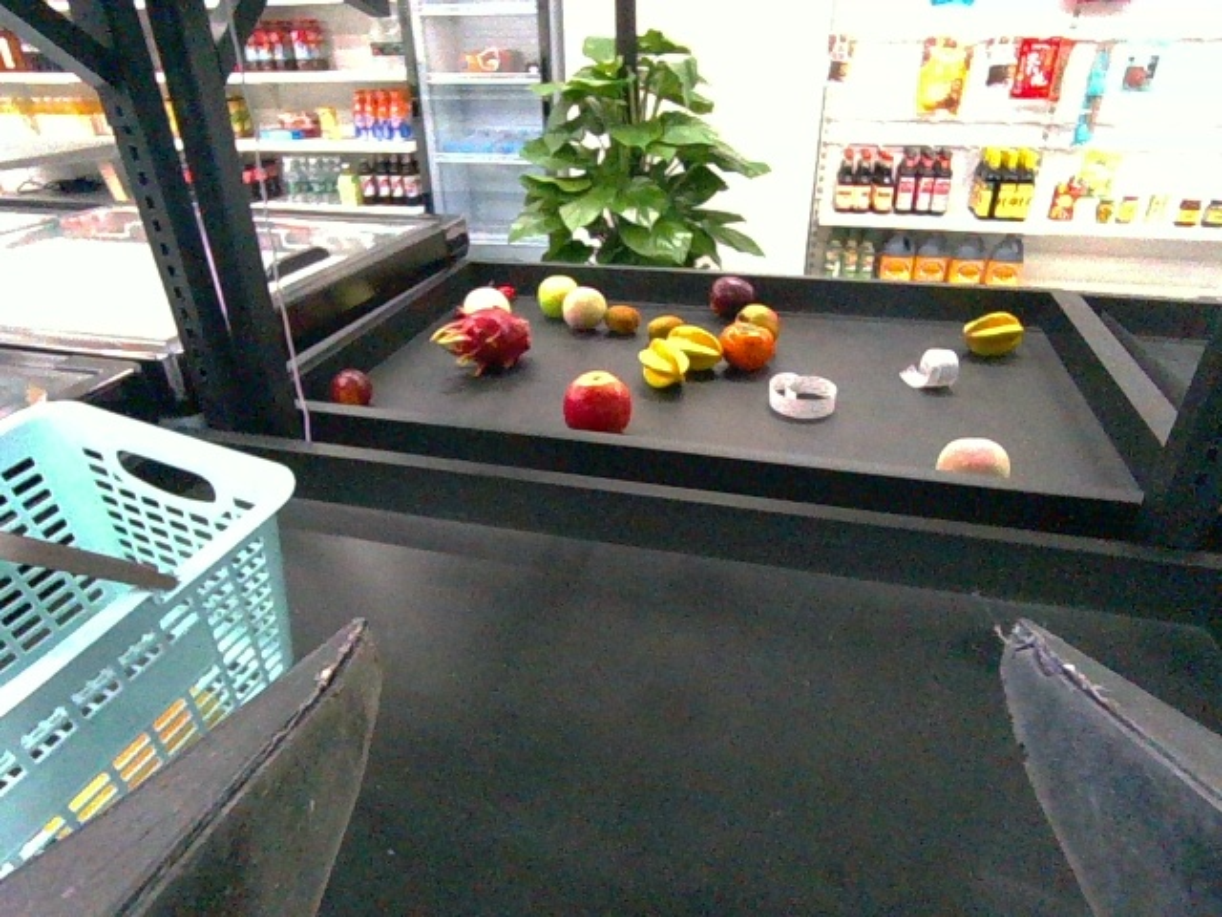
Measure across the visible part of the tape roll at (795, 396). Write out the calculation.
Real span ≈ 9.2 cm
Opposite edges: (770, 393), (834, 402)
Span in pixels = √((834 − 770)² + (402 − 393)²) = 65 px
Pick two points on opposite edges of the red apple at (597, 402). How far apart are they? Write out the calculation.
Real span ≈ 9.0 cm
Opposite edges: (564, 402), (631, 402)
Span in pixels = 631 − 564 = 67 px
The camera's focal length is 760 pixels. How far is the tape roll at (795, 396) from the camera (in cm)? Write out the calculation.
Depth = focal length × real span / span in pixels = 760 × 9.2 / 65 = 107.6 cm
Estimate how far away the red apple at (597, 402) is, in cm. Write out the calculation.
Depth = focal length × real span / span in pixels = 760 × 9.0 / 67 = 102.1 cm
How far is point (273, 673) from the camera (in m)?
0.527
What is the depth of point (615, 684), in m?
0.653
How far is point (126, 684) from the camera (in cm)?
40.3
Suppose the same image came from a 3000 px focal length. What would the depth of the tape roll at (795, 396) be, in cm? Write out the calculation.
Depth = focal length × real span / span in pixels = 3000 × 9.2 / 65 = 424.6 cm
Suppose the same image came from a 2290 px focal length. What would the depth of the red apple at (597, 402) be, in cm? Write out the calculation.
Depth = focal length × real span / span in pixels = 2290 × 9.0 / 67 = 307.6 cm
